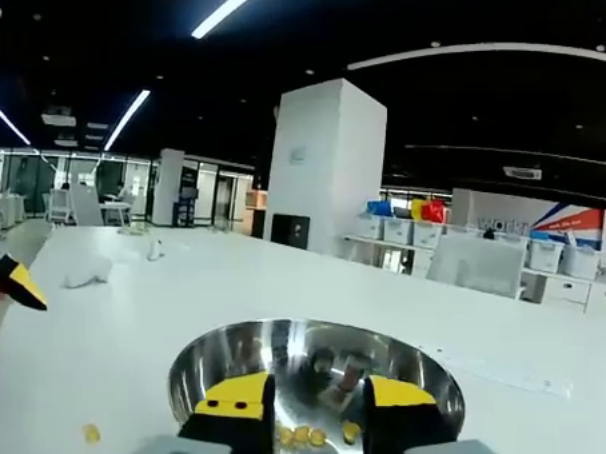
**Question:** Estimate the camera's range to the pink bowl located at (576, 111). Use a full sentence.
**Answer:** I can't answer that: there isn't a pink bowl in the photo.

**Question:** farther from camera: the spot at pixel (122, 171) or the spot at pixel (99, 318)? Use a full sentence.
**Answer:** Comparing how far the spot at pixel (122, 171) and the spot at pixel (99, 318) are from the camera, the farther is the spot at pixel (122, 171).

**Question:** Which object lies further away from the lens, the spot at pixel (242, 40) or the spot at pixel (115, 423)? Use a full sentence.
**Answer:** Between the spot at pixel (242, 40) and the spot at pixel (115, 423), the more distant from the lens is the spot at pixel (242, 40).

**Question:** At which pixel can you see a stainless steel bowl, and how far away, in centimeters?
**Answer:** (314, 394), 20 centimetres

